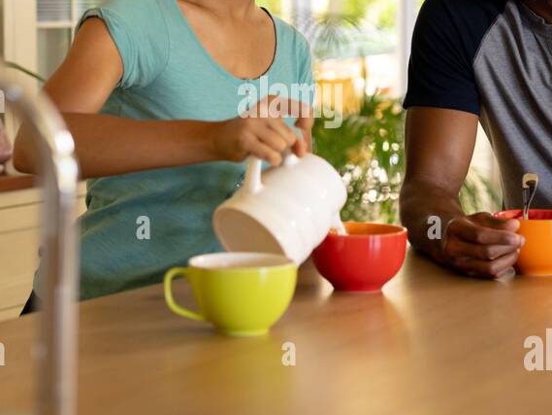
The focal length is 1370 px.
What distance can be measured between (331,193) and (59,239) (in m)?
0.77

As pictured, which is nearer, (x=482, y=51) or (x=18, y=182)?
(x=482, y=51)

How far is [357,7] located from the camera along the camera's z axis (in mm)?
5448

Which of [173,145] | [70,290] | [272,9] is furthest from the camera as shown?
[272,9]

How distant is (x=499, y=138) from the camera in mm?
2121

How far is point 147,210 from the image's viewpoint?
5.76ft

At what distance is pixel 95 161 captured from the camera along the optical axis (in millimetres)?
1609

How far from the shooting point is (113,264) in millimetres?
1760

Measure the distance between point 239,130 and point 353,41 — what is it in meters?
3.97

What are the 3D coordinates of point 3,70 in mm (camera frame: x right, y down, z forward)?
(-150, -75, 753)

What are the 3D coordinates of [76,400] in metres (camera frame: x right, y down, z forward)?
(-0.17, 0.16, 1.16)

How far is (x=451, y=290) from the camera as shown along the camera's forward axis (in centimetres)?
163

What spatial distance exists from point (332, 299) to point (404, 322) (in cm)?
13

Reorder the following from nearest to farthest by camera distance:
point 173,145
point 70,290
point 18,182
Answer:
1. point 70,290
2. point 173,145
3. point 18,182

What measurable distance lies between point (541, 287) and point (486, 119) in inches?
22.7

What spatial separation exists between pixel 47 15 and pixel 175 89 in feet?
6.57

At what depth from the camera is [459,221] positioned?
1733mm

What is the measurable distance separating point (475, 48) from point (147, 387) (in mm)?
1062

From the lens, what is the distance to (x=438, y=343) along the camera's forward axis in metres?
1.36

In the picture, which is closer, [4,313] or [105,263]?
[105,263]

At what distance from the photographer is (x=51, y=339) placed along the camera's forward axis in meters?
0.77

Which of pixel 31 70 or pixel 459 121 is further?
pixel 31 70

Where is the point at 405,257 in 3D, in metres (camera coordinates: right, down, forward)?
(0.16, 0.06, 1.70)
